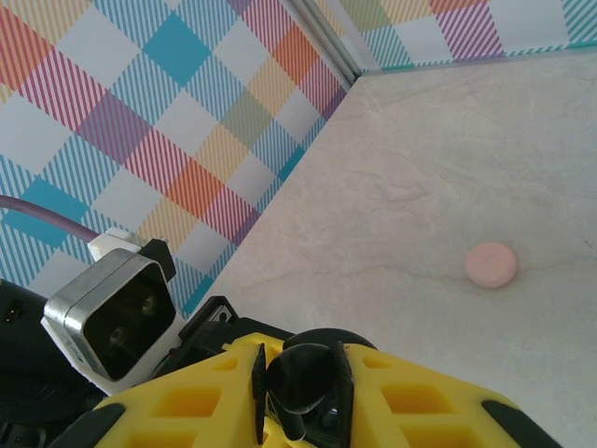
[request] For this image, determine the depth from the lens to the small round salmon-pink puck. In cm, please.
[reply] The range from the camera to the small round salmon-pink puck is 36.9 centimetres.
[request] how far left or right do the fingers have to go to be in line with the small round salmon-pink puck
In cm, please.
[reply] The side-to-side move that centers the gripper on the small round salmon-pink puck is 19.8 centimetres right.
